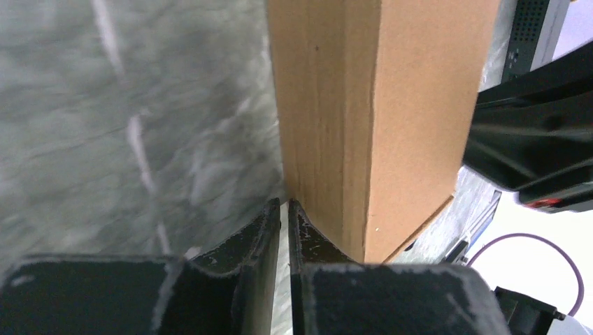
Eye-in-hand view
Prompt: Can you tell how far point (x=259, y=205) is from the camera?
Response: 14.5 centimeters

Prompt: Report the depth value at point (x=398, y=213).
Response: 13.5 centimeters

Prompt: I need to know: is point (x=354, y=256) nearer the camera than point (x=553, y=199) is? Answer yes or no.
Response: yes

Prompt: Where along the depth axis is point (x=541, y=125), counting from the camera?
Response: 14.2 centimeters

Prompt: Next: point (x=207, y=222) or point (x=87, y=173), which is closer to the camera?
Response: point (x=87, y=173)

